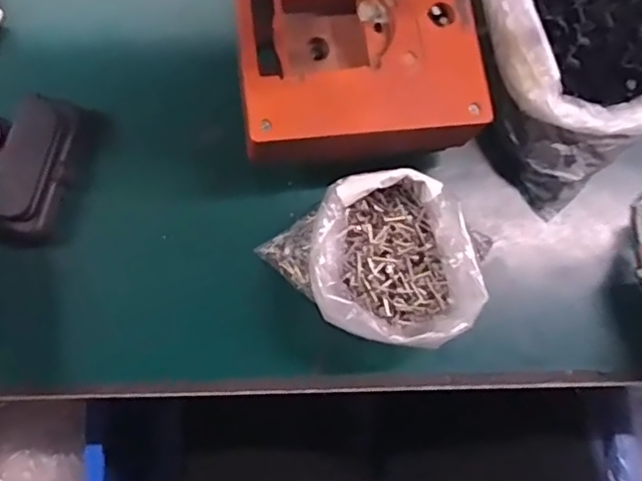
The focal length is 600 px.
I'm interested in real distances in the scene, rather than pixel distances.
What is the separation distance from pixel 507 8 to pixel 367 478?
0.406m

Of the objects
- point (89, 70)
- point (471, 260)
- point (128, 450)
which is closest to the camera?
point (471, 260)

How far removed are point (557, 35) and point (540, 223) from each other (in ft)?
0.441

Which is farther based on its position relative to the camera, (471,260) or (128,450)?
(128,450)

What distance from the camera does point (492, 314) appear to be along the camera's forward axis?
0.440 metres

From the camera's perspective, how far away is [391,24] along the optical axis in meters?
0.398

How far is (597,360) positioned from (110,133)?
37.5cm

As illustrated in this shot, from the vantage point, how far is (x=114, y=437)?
0.533 m

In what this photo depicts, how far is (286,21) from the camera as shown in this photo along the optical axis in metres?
0.396

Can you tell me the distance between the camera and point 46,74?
0.422 metres

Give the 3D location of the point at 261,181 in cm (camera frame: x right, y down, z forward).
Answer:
(-4.5, -4.3, 43.5)

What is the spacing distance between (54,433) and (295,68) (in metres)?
0.406

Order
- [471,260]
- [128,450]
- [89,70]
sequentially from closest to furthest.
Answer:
[471,260]
[89,70]
[128,450]

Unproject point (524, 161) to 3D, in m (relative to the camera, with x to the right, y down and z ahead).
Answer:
(0.138, -0.056, 0.440)

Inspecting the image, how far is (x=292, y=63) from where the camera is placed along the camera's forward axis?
1.277ft

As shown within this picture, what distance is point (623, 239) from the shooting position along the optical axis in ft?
1.512

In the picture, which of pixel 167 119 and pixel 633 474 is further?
pixel 633 474

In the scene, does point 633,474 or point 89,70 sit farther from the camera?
point 633,474

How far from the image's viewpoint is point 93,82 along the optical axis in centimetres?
42.7

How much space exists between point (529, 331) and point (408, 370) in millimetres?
91

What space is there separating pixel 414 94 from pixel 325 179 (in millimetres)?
88

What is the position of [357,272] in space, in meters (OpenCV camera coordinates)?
(0.021, 0.020, 0.382)

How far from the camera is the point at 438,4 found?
403mm
